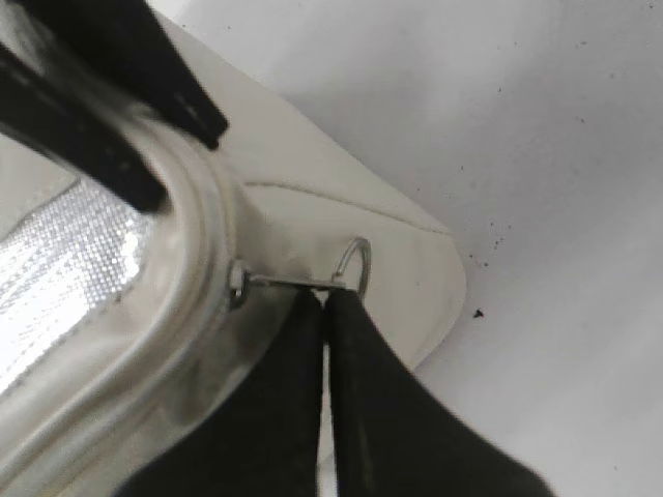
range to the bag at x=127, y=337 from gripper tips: 45 millimeters.
